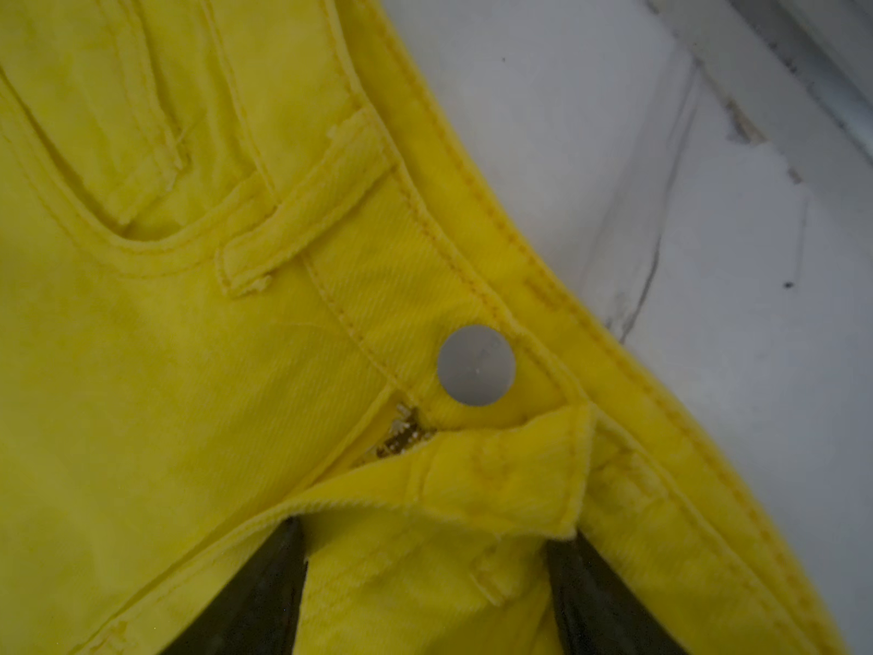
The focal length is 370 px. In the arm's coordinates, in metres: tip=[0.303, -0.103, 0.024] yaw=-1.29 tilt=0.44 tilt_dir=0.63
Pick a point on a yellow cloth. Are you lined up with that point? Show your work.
Yellow cloth: at (215, 235)
Going straight down, the gripper lands at: (419, 534)
Error right in the picture ≈ -0.051 m
Error up in the picture ≈ 0.072 m
Picture right, in the arm's axes = (cos(yaw), sin(yaw)) = (cos(-1.29), sin(-1.29)) = (0.277, -0.961)
Picture up, in the arm's axes = (-sin(yaw), cos(yaw)) = (0.961, 0.277)
Move = error right · picture right + error up · picture up = -0.051 · (0.277, -0.961) + 0.072 · (0.961, 0.277) = (0.055, 0.069) m
New position = tip + move = (0.303, -0.103) + (0.055, 0.069) = (0.358, -0.034) m
Distance to move = √(0.055² + 0.069²) = 0.088 m
Lined up (within 0.02 m)? 0.088 ≥ 0.02, so no
